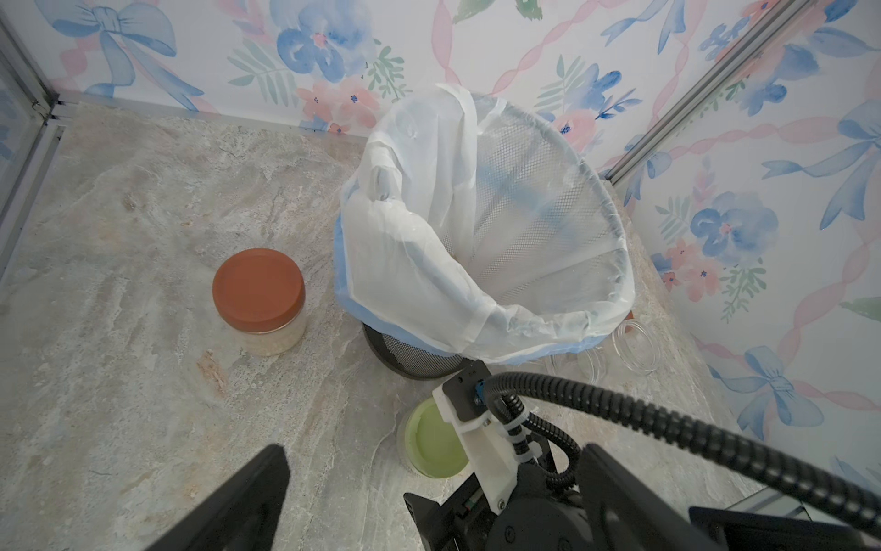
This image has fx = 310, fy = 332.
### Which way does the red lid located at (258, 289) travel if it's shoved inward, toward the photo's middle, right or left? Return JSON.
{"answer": "right"}

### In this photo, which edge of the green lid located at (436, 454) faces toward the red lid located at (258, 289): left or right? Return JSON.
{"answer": "left"}

